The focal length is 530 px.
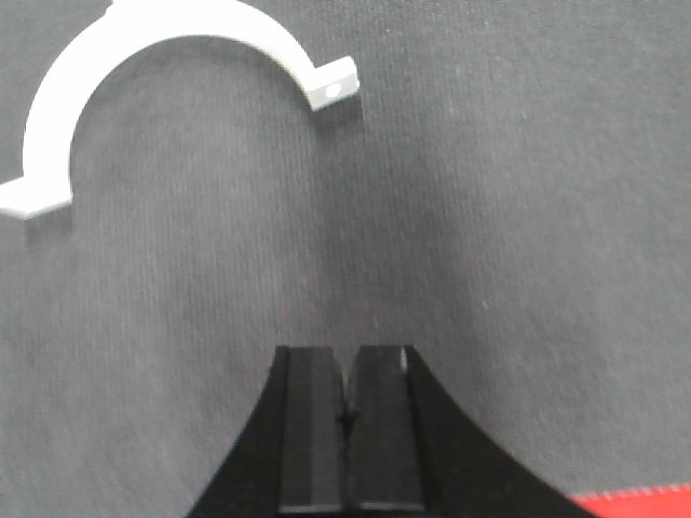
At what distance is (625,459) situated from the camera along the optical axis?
19.9 centimetres

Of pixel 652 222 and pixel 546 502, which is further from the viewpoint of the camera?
pixel 652 222

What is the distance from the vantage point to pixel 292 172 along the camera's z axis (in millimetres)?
229

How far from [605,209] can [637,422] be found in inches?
3.21

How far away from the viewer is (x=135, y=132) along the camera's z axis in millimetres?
237

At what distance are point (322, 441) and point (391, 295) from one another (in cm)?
13.9

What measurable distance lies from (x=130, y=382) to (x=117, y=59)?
0.137m

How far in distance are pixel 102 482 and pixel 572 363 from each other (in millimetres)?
192

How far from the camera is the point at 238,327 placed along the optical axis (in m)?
0.221

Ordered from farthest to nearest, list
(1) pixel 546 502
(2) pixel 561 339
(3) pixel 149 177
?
(3) pixel 149 177 → (2) pixel 561 339 → (1) pixel 546 502

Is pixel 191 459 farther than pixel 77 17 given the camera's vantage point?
No

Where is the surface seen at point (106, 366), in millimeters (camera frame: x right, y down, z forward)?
(-99, 52, 223)

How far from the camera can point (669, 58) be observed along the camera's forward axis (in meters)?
0.220

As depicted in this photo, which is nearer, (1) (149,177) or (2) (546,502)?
(2) (546,502)

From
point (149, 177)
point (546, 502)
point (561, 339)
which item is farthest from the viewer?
point (149, 177)

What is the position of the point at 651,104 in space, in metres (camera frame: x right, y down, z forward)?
(0.124, -0.056, 0.219)

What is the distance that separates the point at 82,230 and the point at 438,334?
0.158 meters

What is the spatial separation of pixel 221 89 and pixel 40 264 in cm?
10.9

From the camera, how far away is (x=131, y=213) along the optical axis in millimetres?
232

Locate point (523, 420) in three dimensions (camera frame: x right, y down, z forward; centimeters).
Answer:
(6.8, 6.8, 20.5)

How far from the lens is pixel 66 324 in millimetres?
227

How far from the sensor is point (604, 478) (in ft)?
0.654

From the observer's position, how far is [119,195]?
0.234 metres
